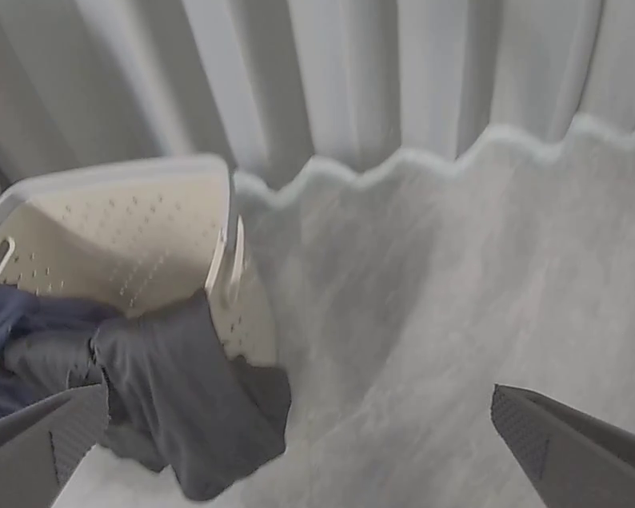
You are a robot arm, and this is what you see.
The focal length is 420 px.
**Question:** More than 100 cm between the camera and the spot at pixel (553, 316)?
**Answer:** No

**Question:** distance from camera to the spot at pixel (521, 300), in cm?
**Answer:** 69.9 cm

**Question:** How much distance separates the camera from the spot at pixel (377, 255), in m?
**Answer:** 0.805 m

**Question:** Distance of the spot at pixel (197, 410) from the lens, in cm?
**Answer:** 36.1 cm

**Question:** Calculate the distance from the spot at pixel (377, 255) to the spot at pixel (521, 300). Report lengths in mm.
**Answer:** 274 mm

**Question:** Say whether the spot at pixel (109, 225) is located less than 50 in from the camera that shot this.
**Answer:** Yes

